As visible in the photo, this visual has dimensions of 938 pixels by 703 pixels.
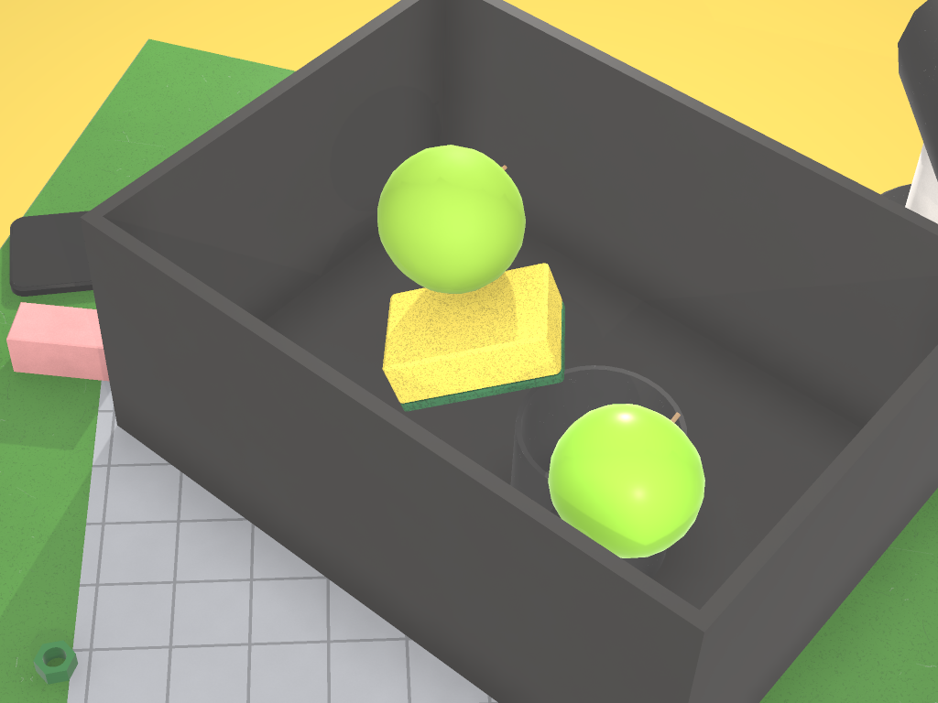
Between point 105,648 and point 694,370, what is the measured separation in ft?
1.301

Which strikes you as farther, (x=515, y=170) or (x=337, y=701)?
(x=515, y=170)

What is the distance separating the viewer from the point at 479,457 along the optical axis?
41.17 inches

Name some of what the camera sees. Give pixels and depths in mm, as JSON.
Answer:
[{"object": "sponge", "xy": [475, 340], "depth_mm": 948}]

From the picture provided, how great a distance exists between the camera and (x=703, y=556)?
100.2 centimetres

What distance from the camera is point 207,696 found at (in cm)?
93.3

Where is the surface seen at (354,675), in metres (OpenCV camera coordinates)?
(-0.061, 0.174, 0.945)

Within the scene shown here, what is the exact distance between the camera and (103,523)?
3.307 ft

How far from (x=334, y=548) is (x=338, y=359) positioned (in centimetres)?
17.1

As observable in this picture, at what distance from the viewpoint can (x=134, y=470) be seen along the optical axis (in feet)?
3.395

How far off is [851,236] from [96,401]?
1.503ft

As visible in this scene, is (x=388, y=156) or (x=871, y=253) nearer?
(x=871, y=253)

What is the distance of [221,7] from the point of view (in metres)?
2.404

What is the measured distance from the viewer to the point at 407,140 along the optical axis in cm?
114.4

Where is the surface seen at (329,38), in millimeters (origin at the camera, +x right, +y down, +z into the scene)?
(-187, -420, 2365)

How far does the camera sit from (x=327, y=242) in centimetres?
112.8

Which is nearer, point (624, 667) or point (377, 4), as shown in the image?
point (624, 667)

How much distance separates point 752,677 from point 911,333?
230 millimetres
